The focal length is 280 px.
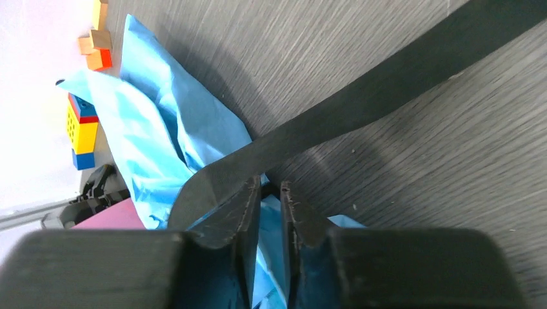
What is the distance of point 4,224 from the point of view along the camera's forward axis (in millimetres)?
698

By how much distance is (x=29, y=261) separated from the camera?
32mm

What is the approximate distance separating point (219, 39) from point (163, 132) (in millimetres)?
98

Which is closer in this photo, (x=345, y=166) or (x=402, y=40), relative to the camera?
(x=402, y=40)

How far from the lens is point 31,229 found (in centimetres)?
73.5

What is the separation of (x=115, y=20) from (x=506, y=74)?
0.450 metres

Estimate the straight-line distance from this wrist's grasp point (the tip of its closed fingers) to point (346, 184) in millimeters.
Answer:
65

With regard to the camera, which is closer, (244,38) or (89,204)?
(244,38)

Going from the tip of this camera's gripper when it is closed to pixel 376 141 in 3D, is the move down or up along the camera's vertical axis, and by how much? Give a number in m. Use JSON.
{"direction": "up", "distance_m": 0.025}

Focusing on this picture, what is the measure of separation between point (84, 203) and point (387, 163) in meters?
0.407

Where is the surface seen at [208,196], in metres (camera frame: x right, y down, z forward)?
(-0.043, 0.026, 0.182)

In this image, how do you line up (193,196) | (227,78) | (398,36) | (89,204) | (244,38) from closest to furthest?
(398,36) → (193,196) → (244,38) → (227,78) → (89,204)

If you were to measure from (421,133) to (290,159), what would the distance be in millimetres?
97

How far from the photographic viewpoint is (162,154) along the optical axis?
0.220 m

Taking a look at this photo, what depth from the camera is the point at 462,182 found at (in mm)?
142

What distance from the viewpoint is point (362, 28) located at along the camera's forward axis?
0.161 metres

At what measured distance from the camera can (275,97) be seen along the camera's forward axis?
0.217m

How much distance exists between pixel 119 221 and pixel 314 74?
0.891 ft

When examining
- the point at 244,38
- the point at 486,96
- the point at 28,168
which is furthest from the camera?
the point at 28,168

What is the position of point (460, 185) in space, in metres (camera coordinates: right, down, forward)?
(0.096, 0.016, 0.143)

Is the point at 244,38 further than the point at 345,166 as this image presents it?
Yes

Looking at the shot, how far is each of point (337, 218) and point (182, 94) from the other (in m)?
0.151

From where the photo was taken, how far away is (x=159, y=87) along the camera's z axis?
24.1 centimetres

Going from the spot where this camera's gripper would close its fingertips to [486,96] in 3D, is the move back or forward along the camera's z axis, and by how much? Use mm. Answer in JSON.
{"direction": "back", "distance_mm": 20}

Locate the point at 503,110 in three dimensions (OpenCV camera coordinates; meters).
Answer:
(0.104, -0.021, 0.126)

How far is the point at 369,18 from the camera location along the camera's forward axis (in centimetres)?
15.8

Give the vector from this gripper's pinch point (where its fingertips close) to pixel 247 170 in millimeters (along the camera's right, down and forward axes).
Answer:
(-16, -7, 40)
